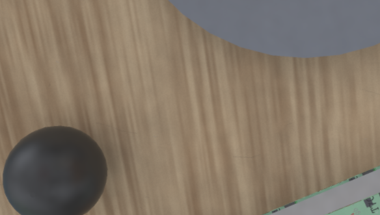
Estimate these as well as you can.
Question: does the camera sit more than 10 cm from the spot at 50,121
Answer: Yes.

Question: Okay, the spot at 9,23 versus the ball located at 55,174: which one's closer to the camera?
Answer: The ball located at 55,174.

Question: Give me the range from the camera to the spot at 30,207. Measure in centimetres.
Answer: 21.0 cm.

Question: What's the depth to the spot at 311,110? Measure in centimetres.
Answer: 23.8 cm.

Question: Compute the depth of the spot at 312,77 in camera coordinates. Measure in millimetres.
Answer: 234 mm.

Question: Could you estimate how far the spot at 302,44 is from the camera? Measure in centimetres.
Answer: 21.5 cm.

